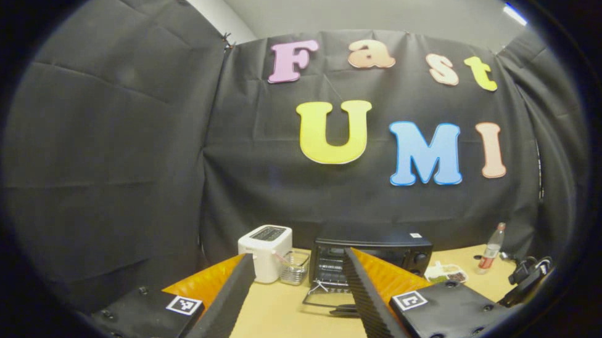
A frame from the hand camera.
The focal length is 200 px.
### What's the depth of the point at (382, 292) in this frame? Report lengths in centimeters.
8.0

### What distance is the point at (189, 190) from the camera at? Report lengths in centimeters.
86.0

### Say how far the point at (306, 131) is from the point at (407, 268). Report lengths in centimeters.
75.9

